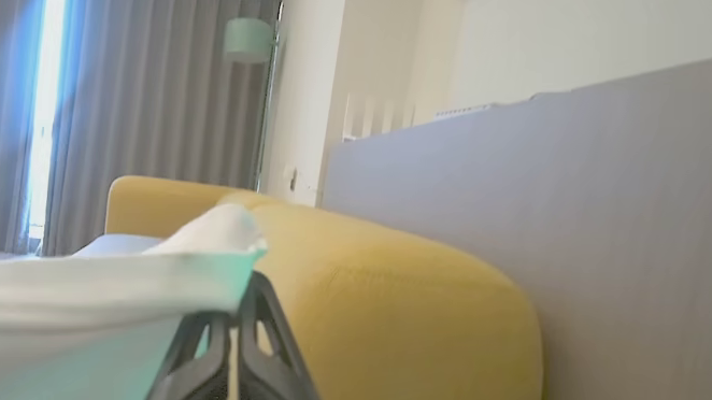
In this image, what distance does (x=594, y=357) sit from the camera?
1.996 feet

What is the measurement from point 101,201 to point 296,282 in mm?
3380

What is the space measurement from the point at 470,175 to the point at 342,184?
0.80m

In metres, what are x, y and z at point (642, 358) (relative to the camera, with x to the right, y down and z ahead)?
(0.265, 0.152, 0.558)

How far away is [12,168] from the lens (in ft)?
10.91

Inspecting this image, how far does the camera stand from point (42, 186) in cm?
342.3

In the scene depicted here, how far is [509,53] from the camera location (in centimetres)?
144.0

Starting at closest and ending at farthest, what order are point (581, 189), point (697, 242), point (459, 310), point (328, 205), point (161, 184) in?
point (697, 242)
point (459, 310)
point (581, 189)
point (328, 205)
point (161, 184)

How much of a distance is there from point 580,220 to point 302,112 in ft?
6.25

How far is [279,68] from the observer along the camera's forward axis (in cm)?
356.4

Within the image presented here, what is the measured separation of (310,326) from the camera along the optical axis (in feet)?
1.90

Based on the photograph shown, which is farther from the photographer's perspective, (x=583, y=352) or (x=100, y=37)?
(x=100, y=37)

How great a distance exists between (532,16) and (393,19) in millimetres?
736

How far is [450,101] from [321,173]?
20.04 inches

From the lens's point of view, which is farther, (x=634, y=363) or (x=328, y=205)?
(x=328, y=205)

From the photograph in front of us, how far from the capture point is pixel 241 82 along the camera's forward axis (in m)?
3.82

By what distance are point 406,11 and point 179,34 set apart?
2231mm

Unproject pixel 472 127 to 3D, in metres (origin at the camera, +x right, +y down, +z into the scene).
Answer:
(0.184, -0.117, 0.956)

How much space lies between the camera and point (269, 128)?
3.51 metres

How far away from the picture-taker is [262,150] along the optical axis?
369.4 cm

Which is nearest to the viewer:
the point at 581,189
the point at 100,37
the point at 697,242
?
the point at 697,242

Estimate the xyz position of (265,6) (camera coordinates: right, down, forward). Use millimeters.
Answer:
(-654, -1383, 3871)

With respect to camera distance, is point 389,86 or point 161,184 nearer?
point 389,86
